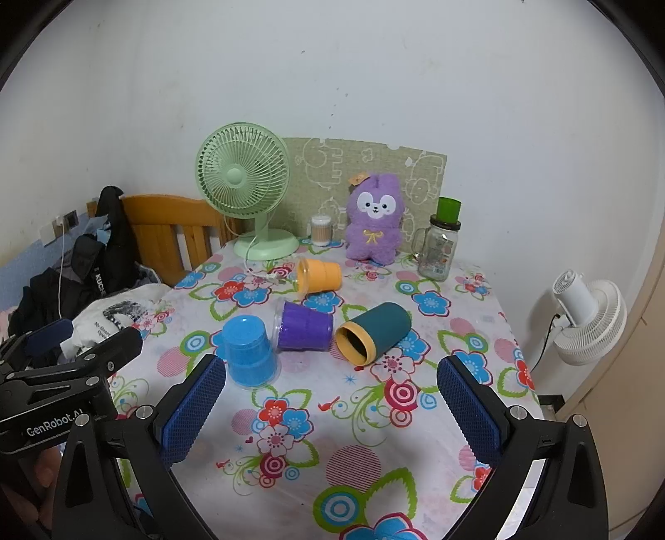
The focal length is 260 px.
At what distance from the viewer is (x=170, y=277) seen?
0.909 meters

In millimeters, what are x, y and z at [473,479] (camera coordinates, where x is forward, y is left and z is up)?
(192, -162, -221)

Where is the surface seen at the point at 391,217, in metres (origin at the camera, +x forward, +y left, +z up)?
(0.574, -0.143, 0.156)

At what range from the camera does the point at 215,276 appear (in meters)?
0.530

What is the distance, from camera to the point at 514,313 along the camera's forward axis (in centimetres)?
70.7

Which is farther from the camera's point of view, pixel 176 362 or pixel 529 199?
pixel 529 199

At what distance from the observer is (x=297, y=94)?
0.528 m

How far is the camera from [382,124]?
535 mm

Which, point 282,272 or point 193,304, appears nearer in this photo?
point 193,304

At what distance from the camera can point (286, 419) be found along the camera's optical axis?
27.1 cm

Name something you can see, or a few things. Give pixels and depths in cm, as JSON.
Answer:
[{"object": "glossy plastic tablecloth", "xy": [437, 332], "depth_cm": 41.2}, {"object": "jar", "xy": [440, 249], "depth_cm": 52.0}, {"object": "orange cup", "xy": [320, 276], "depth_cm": 45.9}, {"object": "teal cup", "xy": [374, 332], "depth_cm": 33.3}, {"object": "purple toy", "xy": [374, 224], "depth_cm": 57.4}, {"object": "blue cup", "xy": [249, 353], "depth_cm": 27.7}]

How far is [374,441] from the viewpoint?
0.249m

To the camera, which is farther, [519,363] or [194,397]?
[519,363]

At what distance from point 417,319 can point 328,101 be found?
55.6 centimetres

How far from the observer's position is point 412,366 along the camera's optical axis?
0.348m

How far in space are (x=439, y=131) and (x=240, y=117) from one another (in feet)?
1.759

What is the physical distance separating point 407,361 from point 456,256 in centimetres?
44.3

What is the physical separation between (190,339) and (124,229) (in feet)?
2.488
